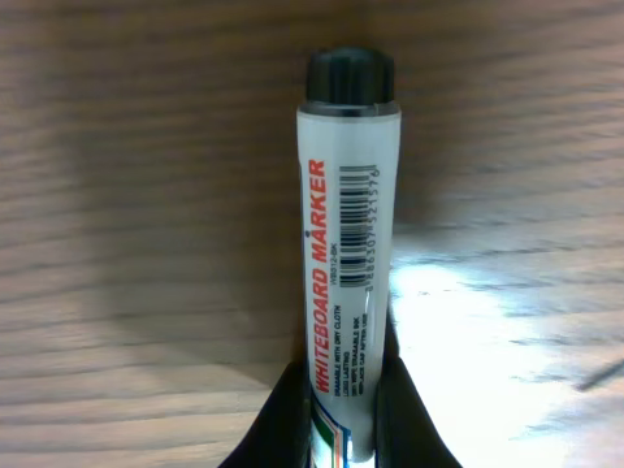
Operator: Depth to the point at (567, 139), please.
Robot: About 2.8 inches.
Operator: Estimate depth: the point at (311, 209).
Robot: About 2.5 inches.
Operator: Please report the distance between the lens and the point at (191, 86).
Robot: About 2.8 inches.
